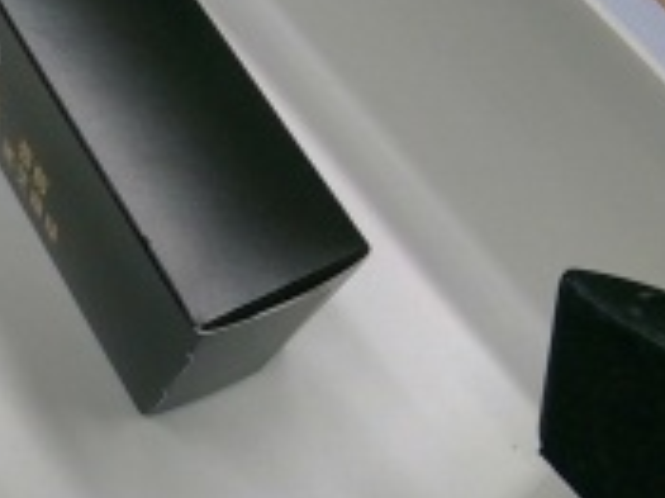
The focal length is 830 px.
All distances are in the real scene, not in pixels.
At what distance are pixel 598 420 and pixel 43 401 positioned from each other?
144 mm

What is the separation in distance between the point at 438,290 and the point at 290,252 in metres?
0.101

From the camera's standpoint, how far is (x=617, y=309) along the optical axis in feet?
0.303

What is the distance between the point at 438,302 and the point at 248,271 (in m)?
0.109

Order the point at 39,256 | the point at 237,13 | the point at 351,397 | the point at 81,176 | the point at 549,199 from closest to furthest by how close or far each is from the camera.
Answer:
1. the point at 81,176
2. the point at 39,256
3. the point at 351,397
4. the point at 549,199
5. the point at 237,13

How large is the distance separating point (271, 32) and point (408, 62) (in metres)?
0.052

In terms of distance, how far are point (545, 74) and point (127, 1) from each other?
12.2 centimetres

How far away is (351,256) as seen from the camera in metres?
0.188

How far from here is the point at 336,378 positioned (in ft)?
0.782

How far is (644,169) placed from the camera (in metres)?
0.245

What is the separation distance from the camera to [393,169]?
0.288 m

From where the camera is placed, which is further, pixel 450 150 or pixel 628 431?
pixel 450 150

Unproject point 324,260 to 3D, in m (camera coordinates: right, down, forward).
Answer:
(-0.002, 0.003, 0.184)

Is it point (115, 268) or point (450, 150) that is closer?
point (115, 268)

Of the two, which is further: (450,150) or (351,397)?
(450,150)

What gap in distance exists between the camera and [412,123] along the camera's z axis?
0.283 m

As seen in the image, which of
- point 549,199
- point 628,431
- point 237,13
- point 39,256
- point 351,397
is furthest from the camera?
point 237,13

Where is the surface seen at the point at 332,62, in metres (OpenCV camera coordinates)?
(-0.001, -0.065, 0.293)

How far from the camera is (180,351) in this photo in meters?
0.173

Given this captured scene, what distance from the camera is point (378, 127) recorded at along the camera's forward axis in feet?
0.954

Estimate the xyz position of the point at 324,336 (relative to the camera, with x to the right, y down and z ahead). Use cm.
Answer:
(-0.3, 2.5, 24.4)

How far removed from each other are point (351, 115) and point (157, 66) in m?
0.111

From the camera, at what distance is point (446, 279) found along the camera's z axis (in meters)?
0.276
